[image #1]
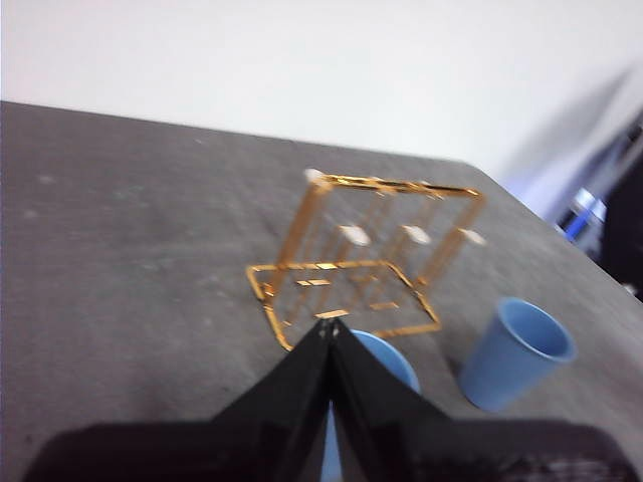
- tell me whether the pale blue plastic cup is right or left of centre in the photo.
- Right
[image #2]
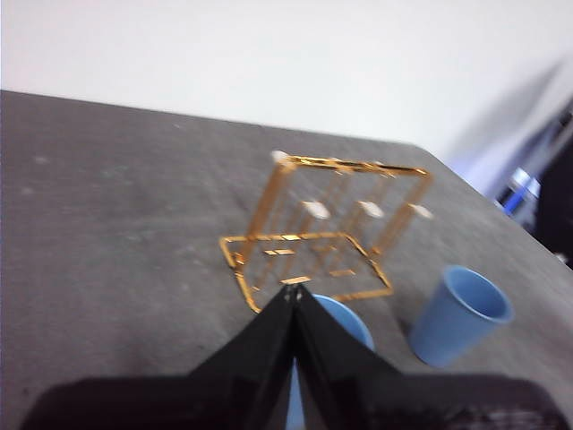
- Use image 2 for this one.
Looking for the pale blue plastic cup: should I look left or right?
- Right
